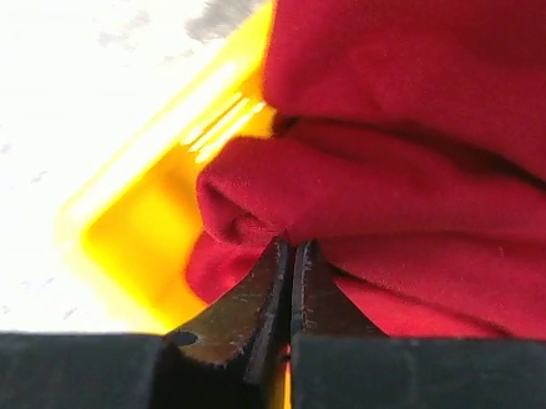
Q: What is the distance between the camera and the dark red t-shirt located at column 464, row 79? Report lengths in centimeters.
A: The dark red t-shirt located at column 464, row 79 sits about 13.1 cm away.
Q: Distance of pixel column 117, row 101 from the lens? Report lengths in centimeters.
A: 22.3 cm from the camera.
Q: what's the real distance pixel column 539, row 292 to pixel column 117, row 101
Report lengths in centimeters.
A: That's roughly 18.6 cm.
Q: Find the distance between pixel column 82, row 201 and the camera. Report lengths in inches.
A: I'd say 6.9 in.
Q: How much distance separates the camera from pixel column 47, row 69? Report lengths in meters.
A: Looks like 0.223 m.
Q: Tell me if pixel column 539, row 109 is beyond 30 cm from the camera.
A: no
